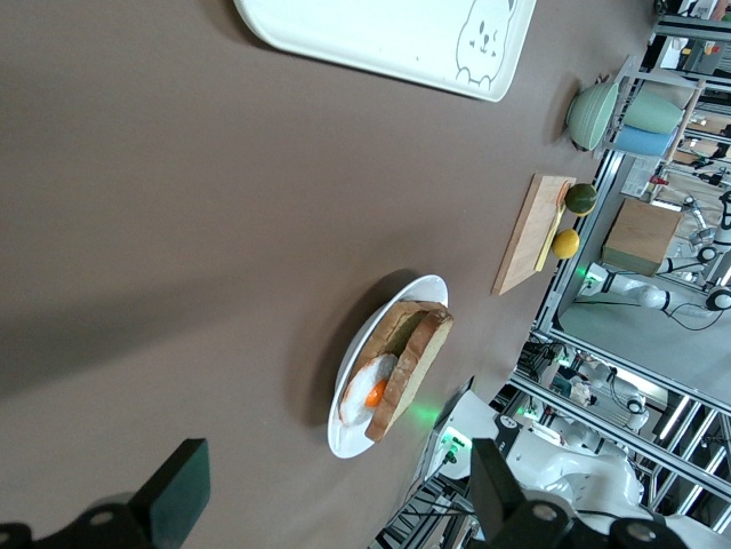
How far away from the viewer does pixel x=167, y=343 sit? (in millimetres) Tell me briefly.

261 mm.

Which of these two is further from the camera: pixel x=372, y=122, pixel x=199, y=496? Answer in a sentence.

Pixel x=372, y=122, it's more distant.

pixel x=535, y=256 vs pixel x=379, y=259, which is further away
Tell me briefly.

Farther: pixel x=535, y=256

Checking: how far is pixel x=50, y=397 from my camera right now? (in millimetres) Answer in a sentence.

I'd say 215 mm.

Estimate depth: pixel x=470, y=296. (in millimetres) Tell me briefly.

748 mm, roughly.

